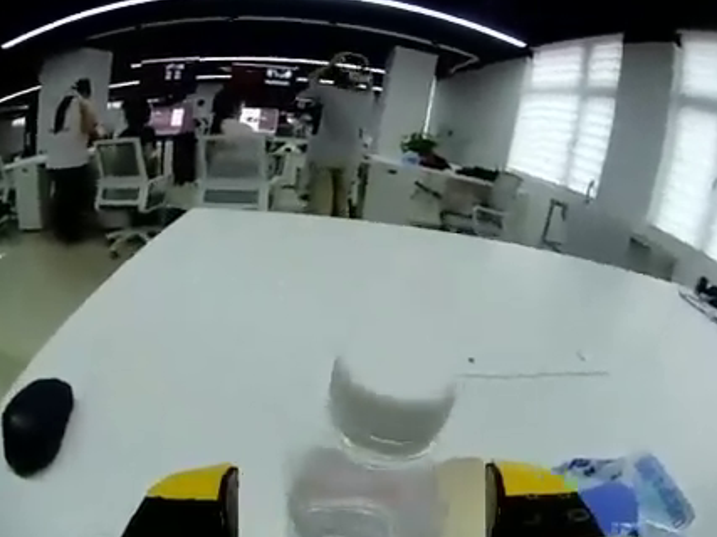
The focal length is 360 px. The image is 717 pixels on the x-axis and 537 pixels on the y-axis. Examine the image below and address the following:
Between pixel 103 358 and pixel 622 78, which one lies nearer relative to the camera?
pixel 103 358

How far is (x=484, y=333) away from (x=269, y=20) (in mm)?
5458

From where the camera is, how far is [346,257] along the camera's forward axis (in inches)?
25.79

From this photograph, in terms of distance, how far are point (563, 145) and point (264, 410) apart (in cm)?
403.3

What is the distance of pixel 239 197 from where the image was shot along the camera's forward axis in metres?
2.115

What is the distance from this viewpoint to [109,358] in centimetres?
29.9

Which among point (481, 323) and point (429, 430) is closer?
point (429, 430)

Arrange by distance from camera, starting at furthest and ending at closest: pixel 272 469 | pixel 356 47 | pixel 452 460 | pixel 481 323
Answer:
pixel 356 47 > pixel 481 323 > pixel 272 469 > pixel 452 460

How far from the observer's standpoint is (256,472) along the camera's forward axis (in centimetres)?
22.2

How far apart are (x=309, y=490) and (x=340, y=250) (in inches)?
23.96

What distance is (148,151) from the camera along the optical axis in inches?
84.18

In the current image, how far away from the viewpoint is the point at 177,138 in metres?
2.933

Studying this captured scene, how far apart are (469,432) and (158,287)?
439mm

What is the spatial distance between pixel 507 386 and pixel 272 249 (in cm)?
46.7

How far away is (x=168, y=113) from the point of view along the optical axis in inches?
107.41

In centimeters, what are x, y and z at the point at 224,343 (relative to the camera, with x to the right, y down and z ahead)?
(-14.7, 7.9, 36.3)

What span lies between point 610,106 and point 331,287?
3496 mm

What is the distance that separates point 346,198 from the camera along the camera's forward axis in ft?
9.057

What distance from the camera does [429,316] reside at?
48.9 centimetres

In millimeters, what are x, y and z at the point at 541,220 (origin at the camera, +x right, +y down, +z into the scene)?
(1696, -487, 2998)

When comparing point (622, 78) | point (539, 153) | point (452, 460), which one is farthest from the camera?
point (539, 153)

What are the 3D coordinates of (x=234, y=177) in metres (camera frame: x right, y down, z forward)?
(-0.760, -0.579, 2.059)

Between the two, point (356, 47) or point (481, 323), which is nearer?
point (481, 323)
